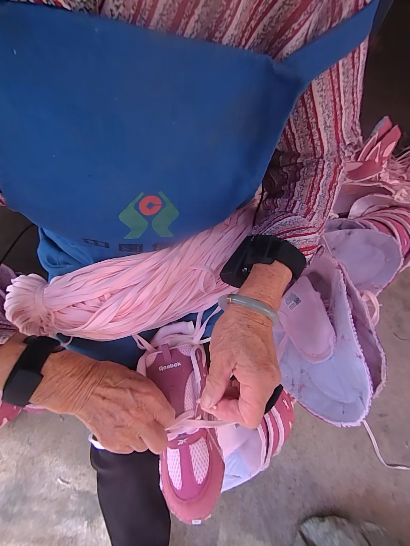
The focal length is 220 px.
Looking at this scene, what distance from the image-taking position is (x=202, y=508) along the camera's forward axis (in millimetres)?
249

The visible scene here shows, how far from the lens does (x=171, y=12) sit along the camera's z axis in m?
0.127

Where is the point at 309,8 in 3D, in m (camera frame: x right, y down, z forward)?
(0.065, -0.166, 0.137)

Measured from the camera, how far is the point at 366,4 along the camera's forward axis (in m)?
0.155

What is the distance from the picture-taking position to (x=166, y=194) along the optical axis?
23.8cm

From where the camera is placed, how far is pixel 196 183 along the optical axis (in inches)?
9.15

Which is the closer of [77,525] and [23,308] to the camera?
[23,308]

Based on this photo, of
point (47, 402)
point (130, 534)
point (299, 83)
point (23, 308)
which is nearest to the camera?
point (299, 83)

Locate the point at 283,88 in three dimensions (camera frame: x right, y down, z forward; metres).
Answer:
(0.057, -0.133, 0.158)

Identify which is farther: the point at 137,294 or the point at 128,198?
the point at 137,294

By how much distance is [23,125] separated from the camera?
0.147 m

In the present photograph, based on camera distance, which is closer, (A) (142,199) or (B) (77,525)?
(A) (142,199)

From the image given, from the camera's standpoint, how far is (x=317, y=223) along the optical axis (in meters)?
0.236

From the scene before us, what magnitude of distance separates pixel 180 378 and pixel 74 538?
587mm

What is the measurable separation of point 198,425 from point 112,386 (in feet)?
0.415

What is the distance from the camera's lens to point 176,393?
28.7 cm

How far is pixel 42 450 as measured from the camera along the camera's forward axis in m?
0.572

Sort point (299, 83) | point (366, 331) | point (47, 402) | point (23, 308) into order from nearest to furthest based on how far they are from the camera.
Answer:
point (299, 83) → point (47, 402) → point (366, 331) → point (23, 308)

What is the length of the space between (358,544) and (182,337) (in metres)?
0.536

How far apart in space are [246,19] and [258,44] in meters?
0.019

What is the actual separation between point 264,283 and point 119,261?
193 millimetres

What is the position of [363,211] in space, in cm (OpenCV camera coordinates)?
(42.6, -16.5, 58.8)

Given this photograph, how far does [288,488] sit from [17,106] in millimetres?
837
